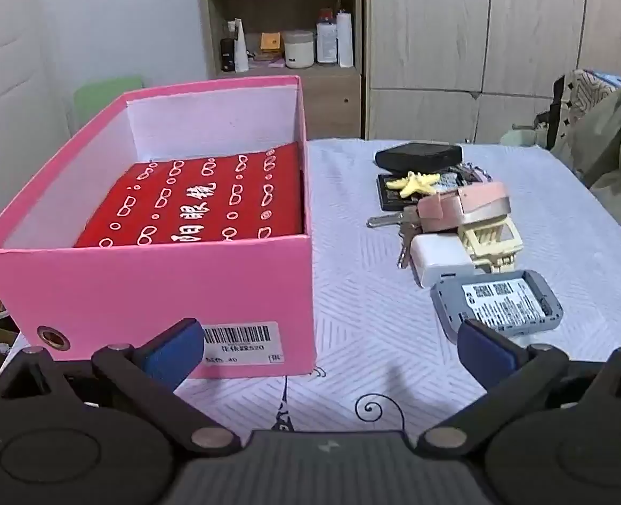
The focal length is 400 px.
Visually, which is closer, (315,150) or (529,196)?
(529,196)

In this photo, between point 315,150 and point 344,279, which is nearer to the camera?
point 344,279

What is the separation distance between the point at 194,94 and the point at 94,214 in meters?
0.17

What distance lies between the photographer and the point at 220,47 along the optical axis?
116.5cm

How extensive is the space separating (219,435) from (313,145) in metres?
0.45

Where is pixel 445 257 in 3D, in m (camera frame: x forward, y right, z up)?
(0.280, 0.100, -0.004)

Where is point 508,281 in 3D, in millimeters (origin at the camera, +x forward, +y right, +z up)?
(275, 150, -23)

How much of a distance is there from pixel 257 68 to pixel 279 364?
1191 mm

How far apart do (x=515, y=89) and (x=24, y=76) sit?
180.9 centimetres

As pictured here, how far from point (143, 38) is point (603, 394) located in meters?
1.69

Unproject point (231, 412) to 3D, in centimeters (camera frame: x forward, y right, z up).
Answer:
(21.3, -4.6, -9.2)

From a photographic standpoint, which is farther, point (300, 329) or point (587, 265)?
point (587, 265)

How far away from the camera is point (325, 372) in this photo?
0.765 ft

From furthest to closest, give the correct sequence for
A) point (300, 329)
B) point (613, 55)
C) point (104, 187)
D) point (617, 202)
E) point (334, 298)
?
point (613, 55) → point (617, 202) → point (104, 187) → point (334, 298) → point (300, 329)

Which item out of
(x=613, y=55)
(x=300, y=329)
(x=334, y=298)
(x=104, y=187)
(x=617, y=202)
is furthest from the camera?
(x=613, y=55)

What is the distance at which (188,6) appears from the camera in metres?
1.24

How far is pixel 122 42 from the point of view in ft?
4.30

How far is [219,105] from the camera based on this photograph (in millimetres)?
398

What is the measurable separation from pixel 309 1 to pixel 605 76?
979mm

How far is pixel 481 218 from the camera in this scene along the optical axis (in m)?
0.28

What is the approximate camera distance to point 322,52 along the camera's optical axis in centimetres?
116.4

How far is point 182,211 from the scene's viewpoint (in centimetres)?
33.9

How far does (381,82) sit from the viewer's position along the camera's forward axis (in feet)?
3.68
